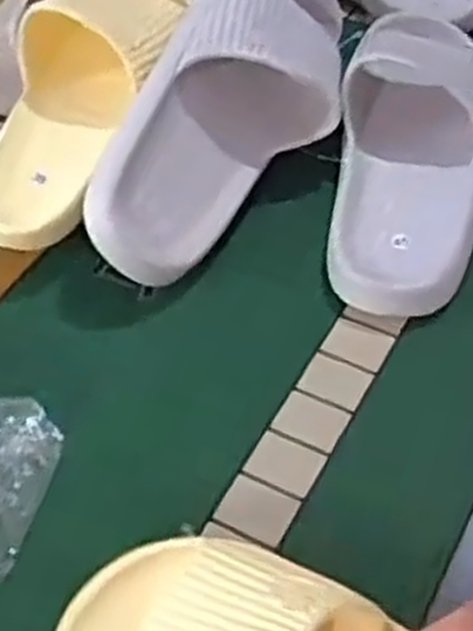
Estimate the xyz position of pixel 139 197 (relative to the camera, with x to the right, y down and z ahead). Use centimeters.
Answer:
(-6.2, -7.7, 60.6)

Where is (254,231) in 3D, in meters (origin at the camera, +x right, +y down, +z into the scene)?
(0.013, -0.059, 0.644)

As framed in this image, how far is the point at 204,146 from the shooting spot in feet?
2.091

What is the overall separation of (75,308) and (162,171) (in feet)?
0.345

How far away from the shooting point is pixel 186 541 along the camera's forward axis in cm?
47.8

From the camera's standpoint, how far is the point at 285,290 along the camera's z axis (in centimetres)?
63.0

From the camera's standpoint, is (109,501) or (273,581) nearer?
(273,581)

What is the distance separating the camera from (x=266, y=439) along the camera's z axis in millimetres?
537

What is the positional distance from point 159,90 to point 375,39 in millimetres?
179

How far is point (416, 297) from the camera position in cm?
56.7

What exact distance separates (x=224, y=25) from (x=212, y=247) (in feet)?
0.499

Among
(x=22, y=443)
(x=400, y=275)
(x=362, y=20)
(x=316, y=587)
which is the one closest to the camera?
(x=316, y=587)

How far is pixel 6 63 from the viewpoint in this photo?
68.3 centimetres

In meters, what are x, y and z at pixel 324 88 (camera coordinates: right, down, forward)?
(0.061, -0.158, 0.634)

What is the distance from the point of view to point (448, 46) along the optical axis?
2.271ft

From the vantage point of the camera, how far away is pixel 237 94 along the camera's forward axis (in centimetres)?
63.1

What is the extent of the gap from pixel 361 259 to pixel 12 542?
26.0cm

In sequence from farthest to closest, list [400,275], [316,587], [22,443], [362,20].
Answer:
[362,20] → [400,275] → [22,443] → [316,587]

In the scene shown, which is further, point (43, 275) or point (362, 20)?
point (362, 20)

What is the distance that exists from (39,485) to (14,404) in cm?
4.6

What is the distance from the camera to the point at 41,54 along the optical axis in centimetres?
63.0

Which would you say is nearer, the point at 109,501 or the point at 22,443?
the point at 22,443

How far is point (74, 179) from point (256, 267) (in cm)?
13.6
